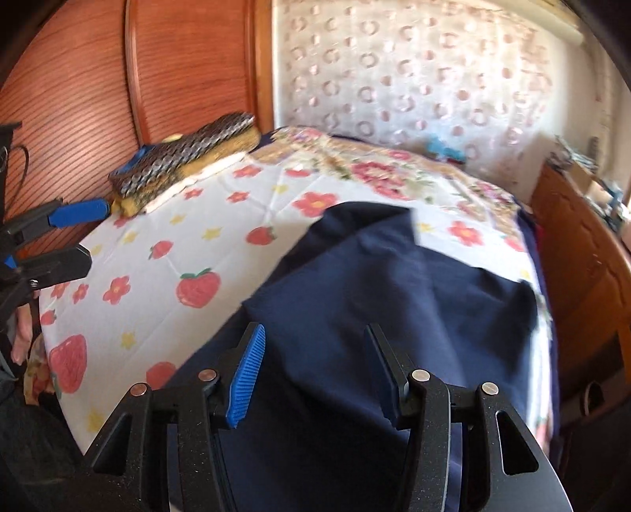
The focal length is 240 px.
Operator: From the camera's viewpoint, is point column 325, row 69 closer in than point column 244, row 348?
Robot: no
Operator: Work out how far point column 400, row 411 is from the camera's viewpoint.
Robot: approximately 6 centimetres
Operator: In this picture, how far from the camera is point column 495, row 171?
Robot: approximately 138 centimetres
